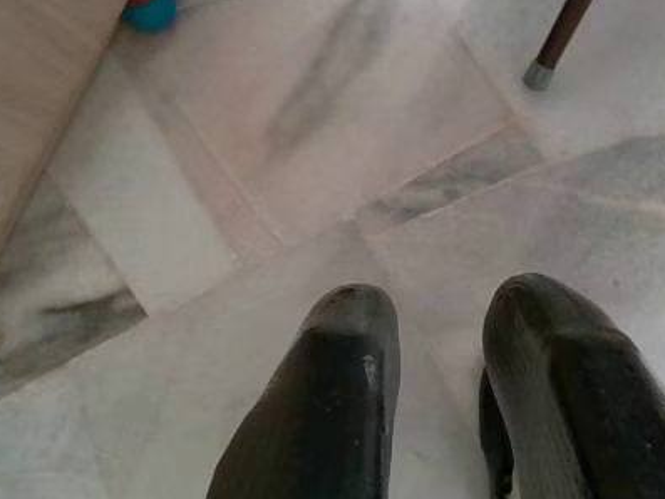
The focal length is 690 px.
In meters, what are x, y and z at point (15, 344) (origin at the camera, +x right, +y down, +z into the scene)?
(-0.335, 0.101, 0.755)

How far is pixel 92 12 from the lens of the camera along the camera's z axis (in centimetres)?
64.7

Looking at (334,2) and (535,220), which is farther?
(334,2)

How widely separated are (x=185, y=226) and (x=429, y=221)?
0.259 m

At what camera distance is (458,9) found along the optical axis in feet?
2.368

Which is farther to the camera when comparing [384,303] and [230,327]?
[230,327]

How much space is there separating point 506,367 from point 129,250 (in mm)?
700

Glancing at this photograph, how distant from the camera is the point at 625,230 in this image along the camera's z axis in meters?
0.657

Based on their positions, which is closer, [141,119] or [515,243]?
[515,243]

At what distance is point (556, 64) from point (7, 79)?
0.497 m

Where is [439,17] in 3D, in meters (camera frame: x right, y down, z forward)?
(0.115, -0.247, 0.724)

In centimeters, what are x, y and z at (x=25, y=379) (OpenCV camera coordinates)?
(-32.2, 13.7, 74.8)

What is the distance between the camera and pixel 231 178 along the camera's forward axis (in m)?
0.740

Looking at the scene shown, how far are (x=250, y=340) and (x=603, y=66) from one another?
46.2 centimetres

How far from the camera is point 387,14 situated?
2.413ft

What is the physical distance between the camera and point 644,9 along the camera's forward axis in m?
0.685

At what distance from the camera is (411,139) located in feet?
2.329

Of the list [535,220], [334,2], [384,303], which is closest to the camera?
[384,303]

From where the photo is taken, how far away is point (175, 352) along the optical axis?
0.725m

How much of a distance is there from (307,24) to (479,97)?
0.673 ft

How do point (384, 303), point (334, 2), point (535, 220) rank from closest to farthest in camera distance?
point (384, 303) → point (535, 220) → point (334, 2)

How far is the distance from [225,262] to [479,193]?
0.274 metres

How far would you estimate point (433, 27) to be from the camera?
0.724 metres
